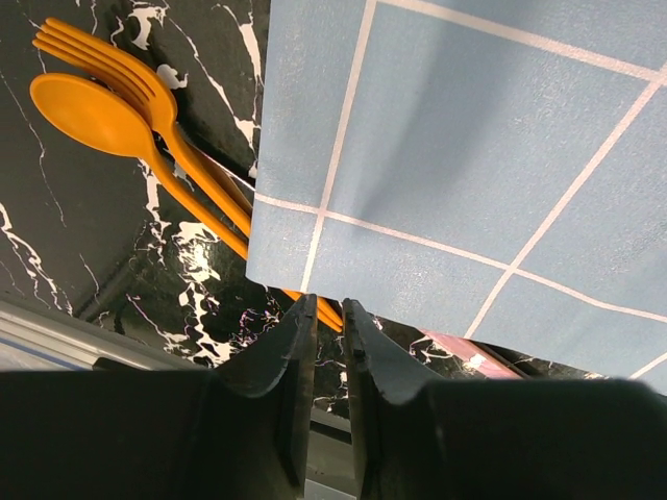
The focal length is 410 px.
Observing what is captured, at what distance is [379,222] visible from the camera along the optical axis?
0.170 m

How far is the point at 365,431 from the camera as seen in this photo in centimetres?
6.3

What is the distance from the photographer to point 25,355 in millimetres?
403

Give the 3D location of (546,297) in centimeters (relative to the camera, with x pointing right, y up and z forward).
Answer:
(9.1, -1.9, 17.4)

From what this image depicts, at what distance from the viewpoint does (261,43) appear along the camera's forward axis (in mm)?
134

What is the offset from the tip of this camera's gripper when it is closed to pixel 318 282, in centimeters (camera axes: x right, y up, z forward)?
(-0.6, 0.5, 4.8)

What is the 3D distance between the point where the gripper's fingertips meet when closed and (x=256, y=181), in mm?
61

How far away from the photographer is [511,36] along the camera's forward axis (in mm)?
113

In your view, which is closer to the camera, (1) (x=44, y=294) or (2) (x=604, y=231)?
(2) (x=604, y=231)

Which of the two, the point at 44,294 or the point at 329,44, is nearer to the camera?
the point at 329,44

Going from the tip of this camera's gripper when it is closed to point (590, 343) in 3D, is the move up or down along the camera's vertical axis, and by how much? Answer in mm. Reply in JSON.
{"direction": "down", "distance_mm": 22}

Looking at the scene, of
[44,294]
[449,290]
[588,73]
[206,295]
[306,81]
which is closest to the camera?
[588,73]

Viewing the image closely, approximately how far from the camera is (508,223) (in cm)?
15.5

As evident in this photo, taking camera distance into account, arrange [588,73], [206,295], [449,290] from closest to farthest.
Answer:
1. [588,73]
2. [449,290]
3. [206,295]

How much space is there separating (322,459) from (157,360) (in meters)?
0.175

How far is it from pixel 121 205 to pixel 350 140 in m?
0.134

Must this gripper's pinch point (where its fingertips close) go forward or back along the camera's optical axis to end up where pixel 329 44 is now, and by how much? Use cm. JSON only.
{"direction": "back", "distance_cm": 2.2}

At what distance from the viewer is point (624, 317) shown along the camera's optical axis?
0.560 feet

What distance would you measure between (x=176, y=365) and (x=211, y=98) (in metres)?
0.245

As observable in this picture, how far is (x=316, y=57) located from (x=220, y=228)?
0.310ft

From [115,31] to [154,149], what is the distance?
0.146ft

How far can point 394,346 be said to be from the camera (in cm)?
9.7

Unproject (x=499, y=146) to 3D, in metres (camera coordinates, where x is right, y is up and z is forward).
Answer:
(0.055, 0.036, 0.135)

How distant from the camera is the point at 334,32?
124 millimetres

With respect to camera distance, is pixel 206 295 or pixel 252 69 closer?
pixel 252 69

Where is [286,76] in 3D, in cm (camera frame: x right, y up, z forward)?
(-1.7, 6.0, 13.7)

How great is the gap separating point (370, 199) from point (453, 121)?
44 mm
